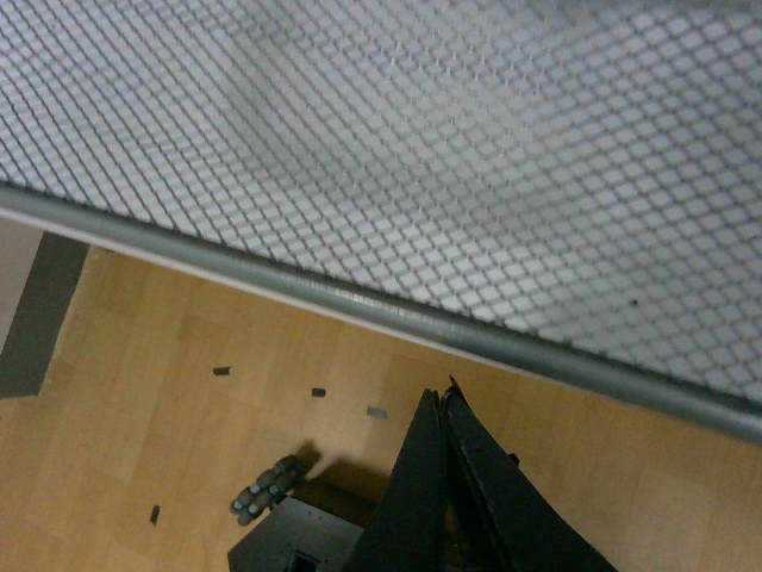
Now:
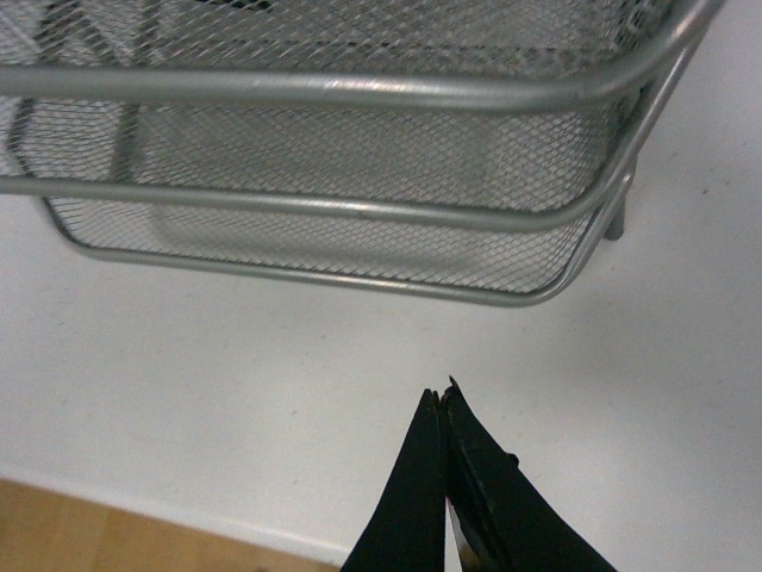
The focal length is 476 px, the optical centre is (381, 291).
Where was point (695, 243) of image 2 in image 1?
out of view
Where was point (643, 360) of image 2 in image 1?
out of view
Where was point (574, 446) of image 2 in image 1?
out of view
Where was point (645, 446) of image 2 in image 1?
out of view
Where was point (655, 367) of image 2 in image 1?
out of view
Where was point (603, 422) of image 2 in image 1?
out of view
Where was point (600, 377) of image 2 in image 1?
out of view
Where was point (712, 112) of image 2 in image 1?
out of view
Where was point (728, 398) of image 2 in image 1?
out of view
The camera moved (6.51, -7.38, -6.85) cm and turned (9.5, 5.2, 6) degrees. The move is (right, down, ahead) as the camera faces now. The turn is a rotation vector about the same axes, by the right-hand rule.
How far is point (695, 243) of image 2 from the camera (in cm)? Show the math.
Match in image 1: out of view, so can't triangulate
Estimated depth ≈ 21.3 cm
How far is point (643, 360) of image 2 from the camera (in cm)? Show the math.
Match in image 1: out of view, so can't triangulate
Estimated depth ≈ 20.5 cm
